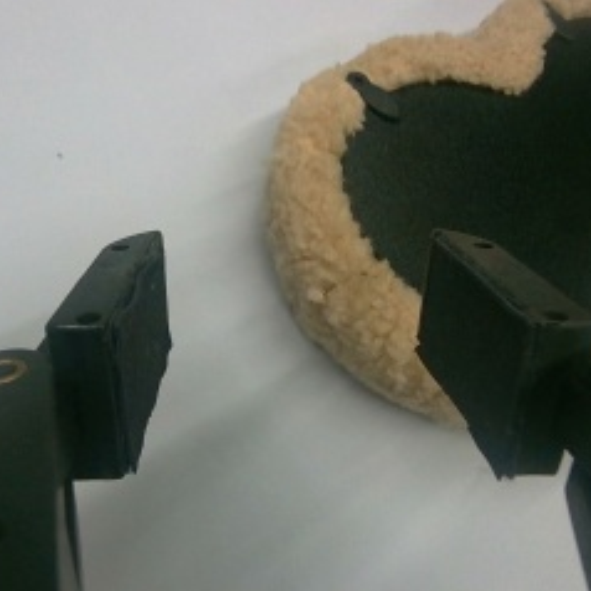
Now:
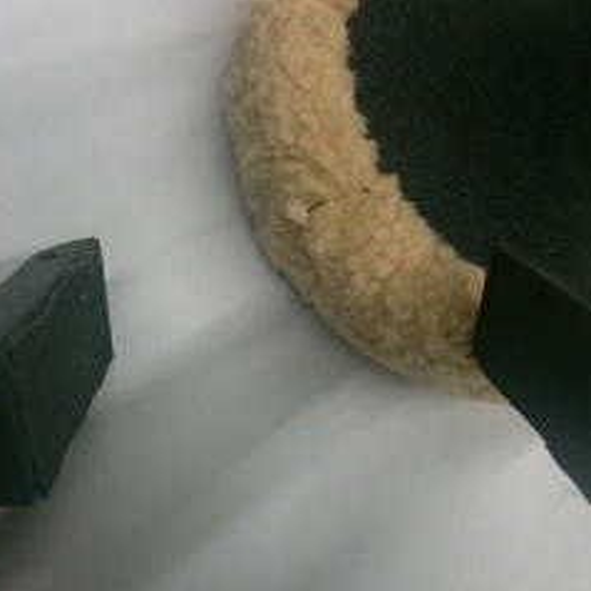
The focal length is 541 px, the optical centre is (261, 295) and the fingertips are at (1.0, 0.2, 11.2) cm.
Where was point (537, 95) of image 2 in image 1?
[508, 184]
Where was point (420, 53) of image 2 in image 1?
[402, 171]
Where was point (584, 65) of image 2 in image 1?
[549, 154]
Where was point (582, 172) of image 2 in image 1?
[558, 236]
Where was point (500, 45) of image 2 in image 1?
[470, 153]
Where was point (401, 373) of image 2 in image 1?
[422, 413]
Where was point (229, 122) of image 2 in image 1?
[267, 241]
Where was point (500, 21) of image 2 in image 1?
[468, 135]
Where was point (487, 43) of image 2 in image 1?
[458, 153]
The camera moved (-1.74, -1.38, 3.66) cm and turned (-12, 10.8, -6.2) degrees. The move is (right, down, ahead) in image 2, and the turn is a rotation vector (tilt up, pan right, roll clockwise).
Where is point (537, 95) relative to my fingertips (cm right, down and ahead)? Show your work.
In image 1: (508, 184)
Lens distortion: small
Without the rotation = (508, 184) rotated by (12, -10.8, 6.2) degrees = (420, 94)
Shift in x = 420 - 537 = -117 px
Pixels from centre = 420 - 261 = 159 px
Depth = (focal length * move right - pixels from centre * move ahead) / shift = (541 * (-1.74) - 159 * 3.66) / (-117) = (-941.34 - 581.94) / (-117) = -1523.28 / (-117) = 13.0 cm
Right of the camera = (x - centre x) * depth / focal length = (537 - 261) * 13.0 / 541 = 6.6 cm
Down from the camera = (y - centre y) * depth / focal length = (95 - 295) * 13.0 / 541 = -4.8 cm
Offset = (right, down, depth) - fingertips = (6.6, -4.8, 13.0) - (1.0, 0.2, 11.2) = (5.6, -5.0, 1.8) cm
Between the fingers? no
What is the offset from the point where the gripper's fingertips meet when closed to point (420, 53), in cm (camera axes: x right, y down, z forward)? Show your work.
In image 1: (402, 171)
Lens distortion: small
Without the rotation = (402, 171) rotated by (12, -10.8, 6.2) degrees = (322, 62)
Shift in x = 322 - 420 = -98 px
Pixels from centre = 322 - 261 = 61 px
Depth = (focal length * move right - pixels from centre * move ahead) / shift = (541 * (-1.74) - 61 * 3.66) / (-98) = (-941.34 - 223.26) / (-98) = -1164.6 / (-98) = 11.9 cm
Right of the camera = (x - centre x) * depth / focal length = (420 - 261) * 11.9 / 541 = 3.5 cm
Down from the camera = (y - centre y) * depth / focal length = (53 - 295) * 11.9 / 541 = -5.3 cm
Offset = (right, down, depth) - fingertips = (3.5, -5.3, 11.9) - (1.0, 0.2, 11.2) = (2.5, -5.5, 0.7) cm
Between the fingers? no
